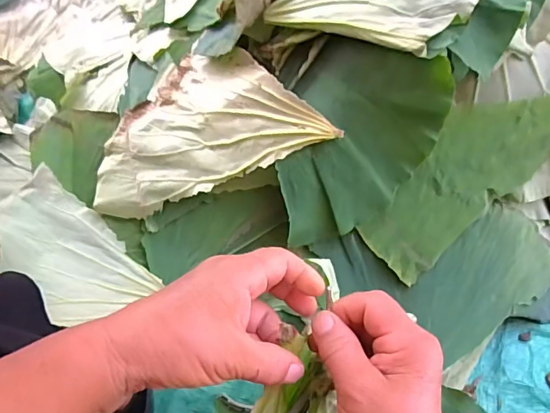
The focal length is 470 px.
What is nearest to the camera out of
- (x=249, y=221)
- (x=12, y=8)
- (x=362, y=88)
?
(x=362, y=88)

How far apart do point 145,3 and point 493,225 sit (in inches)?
29.43

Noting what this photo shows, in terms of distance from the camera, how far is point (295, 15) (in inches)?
27.22

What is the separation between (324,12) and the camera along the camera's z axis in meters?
0.675

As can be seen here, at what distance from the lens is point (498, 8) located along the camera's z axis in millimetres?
618

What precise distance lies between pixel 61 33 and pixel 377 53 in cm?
72.2

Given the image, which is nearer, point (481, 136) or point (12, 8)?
point (481, 136)

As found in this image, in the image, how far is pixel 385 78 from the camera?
0.653 m

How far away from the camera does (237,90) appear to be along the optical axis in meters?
0.749

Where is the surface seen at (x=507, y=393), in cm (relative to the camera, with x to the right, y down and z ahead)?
(37.0, 29.6, 68.6)

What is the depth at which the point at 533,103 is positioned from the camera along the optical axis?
72.1 centimetres

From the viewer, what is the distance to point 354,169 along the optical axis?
694 mm

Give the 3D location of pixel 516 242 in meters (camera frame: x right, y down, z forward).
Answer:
(0.376, 0.058, 0.709)

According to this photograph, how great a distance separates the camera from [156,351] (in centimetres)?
22.6

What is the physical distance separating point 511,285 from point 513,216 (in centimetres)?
10.9

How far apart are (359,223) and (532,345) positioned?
0.357m

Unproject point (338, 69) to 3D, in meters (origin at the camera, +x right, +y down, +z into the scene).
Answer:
(0.090, -0.180, 0.682)

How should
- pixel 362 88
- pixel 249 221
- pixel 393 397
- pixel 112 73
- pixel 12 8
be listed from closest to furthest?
pixel 393 397 < pixel 362 88 < pixel 249 221 < pixel 112 73 < pixel 12 8

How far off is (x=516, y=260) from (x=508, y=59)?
11.82 inches

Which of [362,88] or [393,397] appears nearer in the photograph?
[393,397]

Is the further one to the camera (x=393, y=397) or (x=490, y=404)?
(x=490, y=404)

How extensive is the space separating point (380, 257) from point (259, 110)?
0.926ft

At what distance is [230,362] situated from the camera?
23.8 cm
